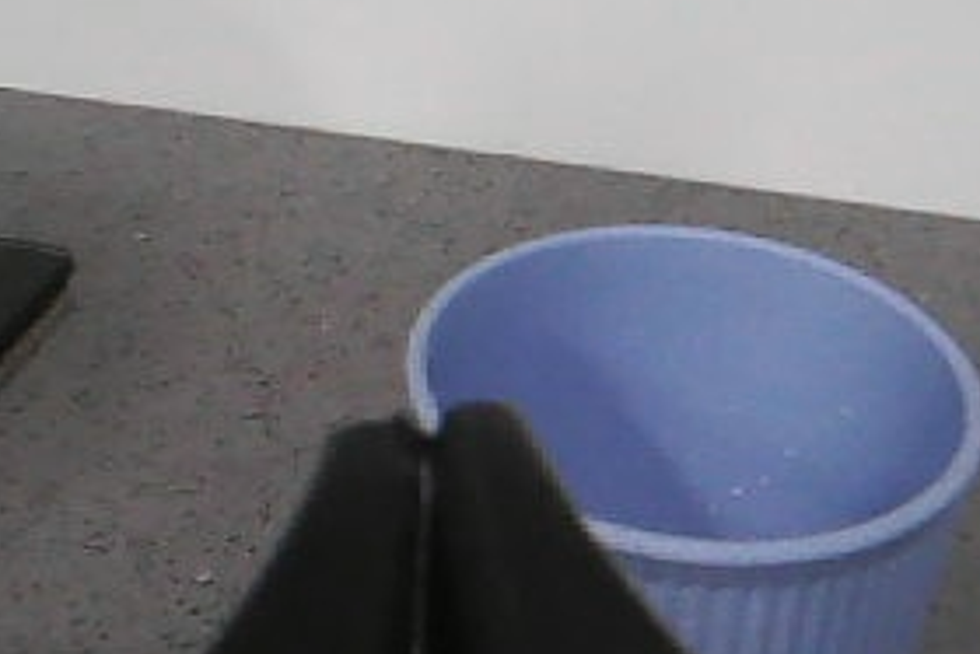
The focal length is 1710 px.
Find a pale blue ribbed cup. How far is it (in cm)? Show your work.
Location: (757, 424)
Edge pixels: (533, 241), (928, 598)
Apparent size = sqrt((928 - 533)^2 + (598 - 241)^2) = 532 px
Physical size ≈ 8.1 cm
Depth = focal length * physical size / apparent size = 1710 * 8.1 / 532 = 26.0 cm
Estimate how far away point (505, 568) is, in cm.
8.4
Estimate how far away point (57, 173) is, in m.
0.525
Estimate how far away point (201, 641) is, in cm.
34.5
